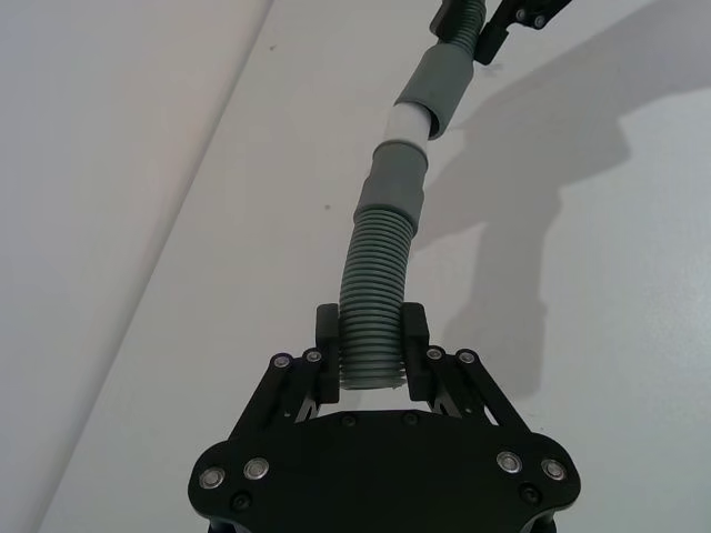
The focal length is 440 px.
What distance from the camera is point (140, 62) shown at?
0.368m

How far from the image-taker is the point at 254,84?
0.447 metres

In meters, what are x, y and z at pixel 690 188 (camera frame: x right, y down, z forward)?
(0.204, -0.049, 0.263)

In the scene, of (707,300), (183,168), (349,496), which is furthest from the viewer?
(183,168)

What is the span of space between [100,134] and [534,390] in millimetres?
344

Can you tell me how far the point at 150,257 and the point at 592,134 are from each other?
0.338 meters

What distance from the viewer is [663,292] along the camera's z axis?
0.750ft

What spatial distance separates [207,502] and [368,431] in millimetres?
37

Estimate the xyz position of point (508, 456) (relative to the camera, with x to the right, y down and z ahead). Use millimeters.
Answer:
(34, 42, 96)

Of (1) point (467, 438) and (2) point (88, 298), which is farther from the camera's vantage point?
(2) point (88, 298)

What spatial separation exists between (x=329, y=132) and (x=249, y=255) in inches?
5.28

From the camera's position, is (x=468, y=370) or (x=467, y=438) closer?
(x=467, y=438)

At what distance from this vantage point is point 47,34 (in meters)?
0.287

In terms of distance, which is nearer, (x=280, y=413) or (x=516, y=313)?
(x=280, y=413)

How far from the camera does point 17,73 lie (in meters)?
0.269

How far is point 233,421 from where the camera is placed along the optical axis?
0.245 metres

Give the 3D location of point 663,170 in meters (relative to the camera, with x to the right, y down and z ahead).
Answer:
(0.196, -0.062, 0.274)

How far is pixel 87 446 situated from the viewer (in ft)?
0.830

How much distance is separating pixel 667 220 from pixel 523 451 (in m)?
0.225

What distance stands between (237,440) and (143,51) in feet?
1.273

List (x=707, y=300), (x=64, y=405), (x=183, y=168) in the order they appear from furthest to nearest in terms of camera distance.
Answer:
1. (x=183, y=168)
2. (x=64, y=405)
3. (x=707, y=300)

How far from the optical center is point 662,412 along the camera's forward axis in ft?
0.645

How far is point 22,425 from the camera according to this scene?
26.1 centimetres
